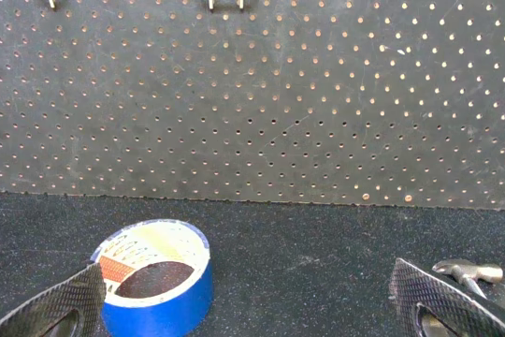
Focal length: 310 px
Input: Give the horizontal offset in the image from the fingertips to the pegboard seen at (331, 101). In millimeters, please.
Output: 83 mm to the right
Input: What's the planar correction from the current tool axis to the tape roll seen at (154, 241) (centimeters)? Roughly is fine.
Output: 9 cm to the left, 12 cm down
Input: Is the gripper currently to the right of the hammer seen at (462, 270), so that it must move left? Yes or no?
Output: no
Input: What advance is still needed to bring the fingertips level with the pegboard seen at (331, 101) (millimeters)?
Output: ~248 mm
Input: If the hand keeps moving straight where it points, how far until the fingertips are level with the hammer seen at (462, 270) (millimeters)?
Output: ~135 mm
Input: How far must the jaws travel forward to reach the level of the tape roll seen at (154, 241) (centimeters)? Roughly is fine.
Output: ~14 cm
